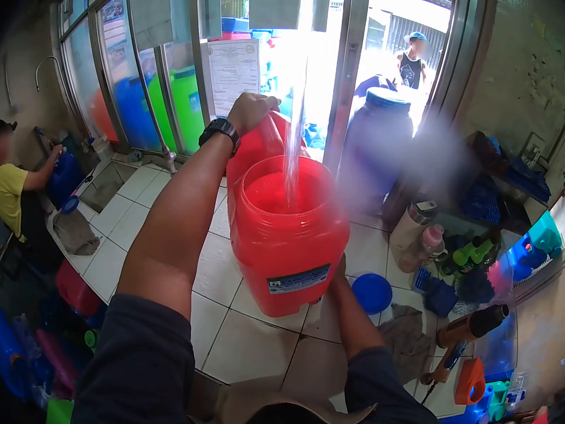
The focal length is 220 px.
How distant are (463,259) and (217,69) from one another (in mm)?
988

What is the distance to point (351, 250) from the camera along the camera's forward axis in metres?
0.655

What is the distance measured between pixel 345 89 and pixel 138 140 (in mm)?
1026

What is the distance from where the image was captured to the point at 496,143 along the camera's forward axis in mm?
283

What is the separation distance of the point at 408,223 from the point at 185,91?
93.3cm

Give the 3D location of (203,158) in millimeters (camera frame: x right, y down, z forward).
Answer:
(-101, -67, 261)

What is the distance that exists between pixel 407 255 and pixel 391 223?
13.3cm

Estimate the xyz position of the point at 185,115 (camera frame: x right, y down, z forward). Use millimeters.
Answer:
(-406, -396, 781)

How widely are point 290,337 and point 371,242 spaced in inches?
15.40

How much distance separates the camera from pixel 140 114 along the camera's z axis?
32.70 inches

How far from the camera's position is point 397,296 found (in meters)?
0.545

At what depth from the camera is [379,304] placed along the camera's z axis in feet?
1.738

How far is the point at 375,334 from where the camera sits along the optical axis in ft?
1.221

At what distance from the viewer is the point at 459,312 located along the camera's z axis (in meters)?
0.482

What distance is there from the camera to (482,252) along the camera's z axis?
46.8cm

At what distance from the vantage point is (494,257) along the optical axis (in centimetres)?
44.4

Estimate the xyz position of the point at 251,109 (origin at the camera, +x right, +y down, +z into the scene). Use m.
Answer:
(-0.055, -0.172, 0.342)
